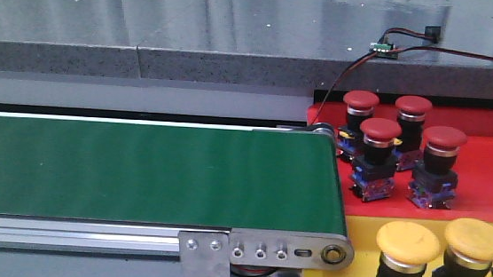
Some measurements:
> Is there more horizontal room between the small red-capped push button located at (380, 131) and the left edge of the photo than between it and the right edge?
yes
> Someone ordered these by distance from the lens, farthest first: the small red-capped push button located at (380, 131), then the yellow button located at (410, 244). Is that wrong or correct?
correct
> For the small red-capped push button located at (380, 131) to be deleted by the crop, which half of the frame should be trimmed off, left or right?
right
